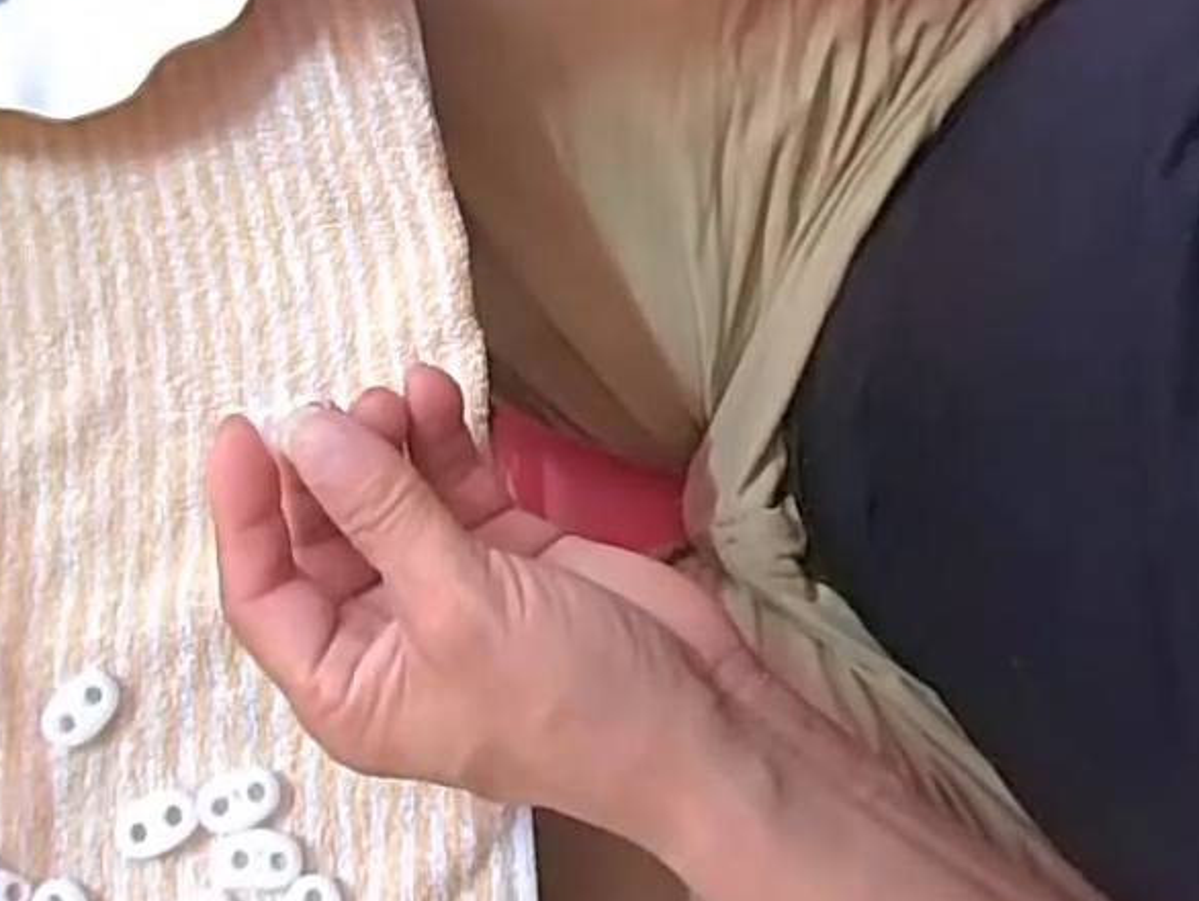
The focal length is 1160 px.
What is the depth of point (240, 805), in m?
0.316
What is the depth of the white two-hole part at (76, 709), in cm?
32.4
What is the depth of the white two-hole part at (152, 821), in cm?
31.7
